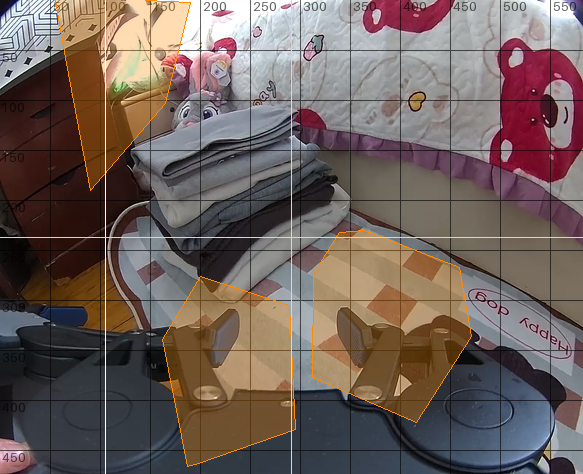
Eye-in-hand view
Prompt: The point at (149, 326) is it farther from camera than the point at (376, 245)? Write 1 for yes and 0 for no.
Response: 0

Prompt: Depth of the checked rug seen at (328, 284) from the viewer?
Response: 51.4 centimeters.

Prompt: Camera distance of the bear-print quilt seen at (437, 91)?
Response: 37.4 centimeters.

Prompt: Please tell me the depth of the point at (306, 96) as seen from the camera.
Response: 59.6 centimeters.

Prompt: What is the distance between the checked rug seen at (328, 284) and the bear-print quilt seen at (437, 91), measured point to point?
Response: 43.0 centimeters.

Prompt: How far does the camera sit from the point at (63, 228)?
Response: 55.2 centimeters.

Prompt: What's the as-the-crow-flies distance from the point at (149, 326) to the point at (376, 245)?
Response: 50.4 centimeters.

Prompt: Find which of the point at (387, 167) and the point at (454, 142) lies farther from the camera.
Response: The point at (387, 167).

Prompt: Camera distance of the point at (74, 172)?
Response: 51.3 centimeters.

